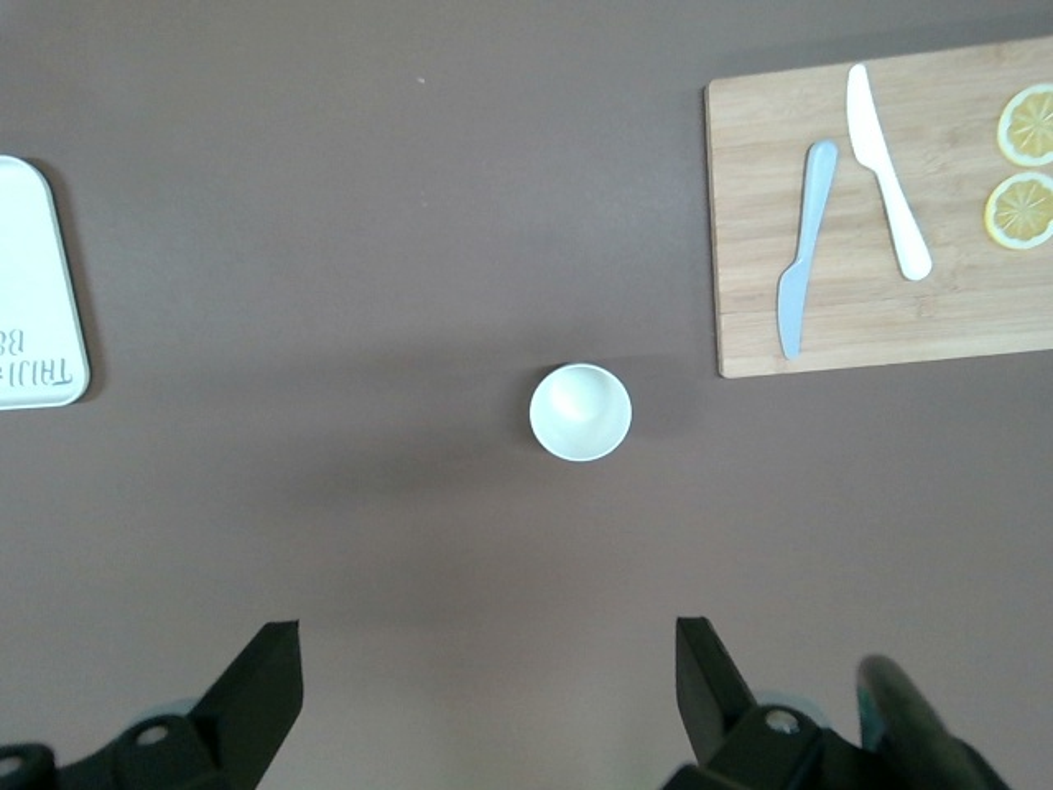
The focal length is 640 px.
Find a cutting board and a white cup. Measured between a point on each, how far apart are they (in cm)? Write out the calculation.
Cutting board: pixel (984, 300), depth ≈ 52.0 cm
White cup: pixel (579, 407), depth ≈ 52.8 cm
Gap in the image plane ≈ 34.5 cm
Depth gap = 52.8 - 52.0 = 0.8 cm
Straight-line distance = sqrt(gap in the image plane^2 + depth gap^2) = sqrt(34.5^2 + 0.8^2) = 34.5 cm
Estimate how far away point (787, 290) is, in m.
0.522
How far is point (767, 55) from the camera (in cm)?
50.4
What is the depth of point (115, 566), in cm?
62.3
